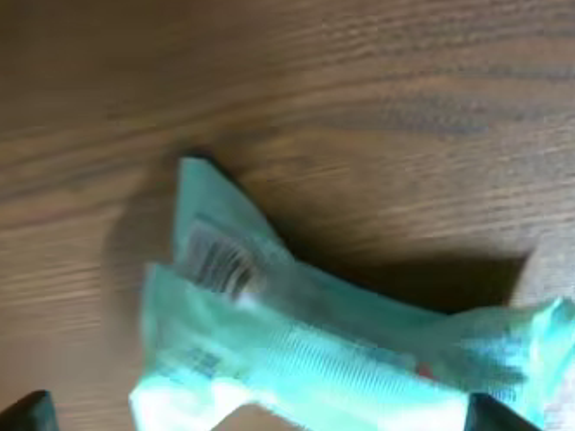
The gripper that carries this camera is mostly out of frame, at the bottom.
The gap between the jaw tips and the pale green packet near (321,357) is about 45 millimetres.
